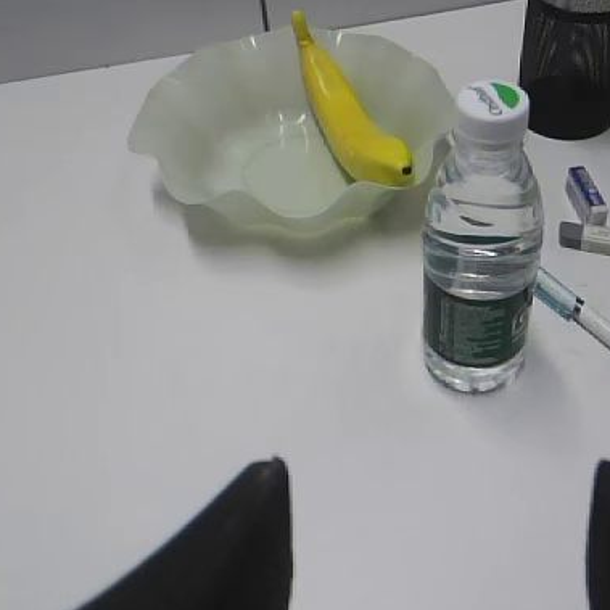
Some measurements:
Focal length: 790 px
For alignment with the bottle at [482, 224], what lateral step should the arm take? right by 2.3 centimeters
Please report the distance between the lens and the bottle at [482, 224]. 35.0 centimeters
